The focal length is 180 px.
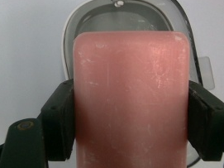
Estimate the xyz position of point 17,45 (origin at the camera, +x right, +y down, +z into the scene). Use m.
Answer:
(-0.087, -0.036, 0.166)

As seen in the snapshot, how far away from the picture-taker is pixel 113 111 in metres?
0.08

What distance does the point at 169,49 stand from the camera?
0.246 feet

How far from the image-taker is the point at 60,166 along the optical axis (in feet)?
0.55

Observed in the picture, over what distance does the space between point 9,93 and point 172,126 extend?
0.15 m

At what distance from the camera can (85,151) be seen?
0.08 m

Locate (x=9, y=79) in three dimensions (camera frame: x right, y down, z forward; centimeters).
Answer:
(-9.5, -0.4, 16.6)

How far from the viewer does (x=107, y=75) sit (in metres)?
0.08

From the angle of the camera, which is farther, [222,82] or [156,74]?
[222,82]

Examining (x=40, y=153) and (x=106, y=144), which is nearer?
(x=40, y=153)

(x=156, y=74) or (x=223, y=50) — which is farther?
(x=223, y=50)

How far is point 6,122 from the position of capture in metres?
0.17

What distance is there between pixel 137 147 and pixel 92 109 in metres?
0.03

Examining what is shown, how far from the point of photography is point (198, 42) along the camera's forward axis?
6.68 inches

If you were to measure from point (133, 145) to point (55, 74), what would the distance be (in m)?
0.11

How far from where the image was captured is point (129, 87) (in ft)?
0.25
